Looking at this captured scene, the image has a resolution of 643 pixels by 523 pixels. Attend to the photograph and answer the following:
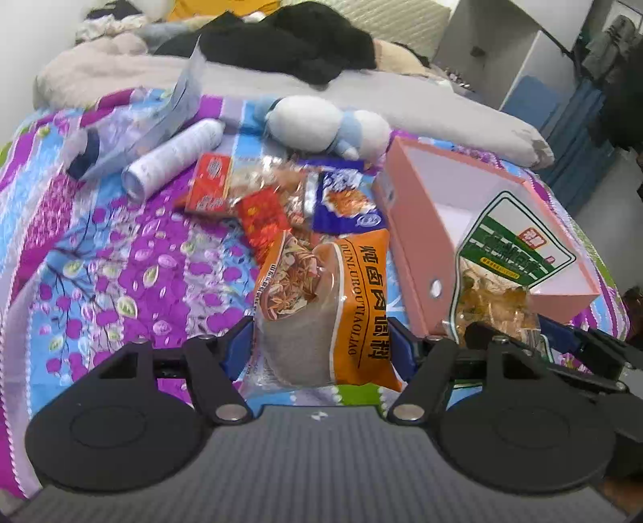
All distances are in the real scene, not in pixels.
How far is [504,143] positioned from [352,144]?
2.269 feet

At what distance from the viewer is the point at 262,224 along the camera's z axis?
0.38m

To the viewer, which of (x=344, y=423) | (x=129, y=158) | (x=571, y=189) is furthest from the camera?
(x=571, y=189)

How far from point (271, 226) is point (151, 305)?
178mm

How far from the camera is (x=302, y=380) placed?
0.14m

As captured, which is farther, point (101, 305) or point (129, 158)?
point (129, 158)

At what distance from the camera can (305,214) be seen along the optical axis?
41.4 centimetres

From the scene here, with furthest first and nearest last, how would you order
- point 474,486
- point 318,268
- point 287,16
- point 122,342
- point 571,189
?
point 571,189, point 287,16, point 122,342, point 318,268, point 474,486

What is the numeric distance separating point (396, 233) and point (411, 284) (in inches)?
3.57

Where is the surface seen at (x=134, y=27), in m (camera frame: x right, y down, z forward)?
(-1.004, -1.214, 1.032)

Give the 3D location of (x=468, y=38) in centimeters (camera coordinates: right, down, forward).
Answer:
(110.8, -160.8, 162.5)

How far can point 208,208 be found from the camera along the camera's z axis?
366 mm

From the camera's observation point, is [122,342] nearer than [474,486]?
No

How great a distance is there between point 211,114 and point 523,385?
23.44 inches

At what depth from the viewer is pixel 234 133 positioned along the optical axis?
54.3cm

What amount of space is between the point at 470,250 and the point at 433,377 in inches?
5.20

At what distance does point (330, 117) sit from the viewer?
1.638 ft

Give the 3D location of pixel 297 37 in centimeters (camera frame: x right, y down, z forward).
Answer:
(-7.4, -66.8, 76.0)

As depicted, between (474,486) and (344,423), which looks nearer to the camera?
(474,486)

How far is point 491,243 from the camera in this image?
17.5 cm

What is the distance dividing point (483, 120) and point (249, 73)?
0.79m

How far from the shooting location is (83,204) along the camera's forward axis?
33.2 cm

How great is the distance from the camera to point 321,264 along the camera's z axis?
0.15m
